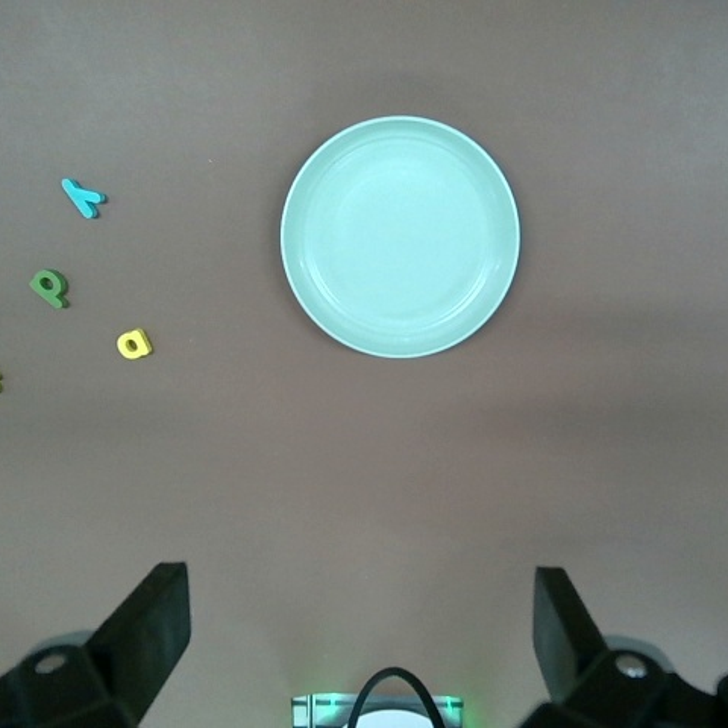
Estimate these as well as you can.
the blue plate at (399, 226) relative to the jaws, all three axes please Right: 0.4 in, up: 5.5 in, forward: 14.1 in
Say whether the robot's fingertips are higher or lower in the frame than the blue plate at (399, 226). Lower
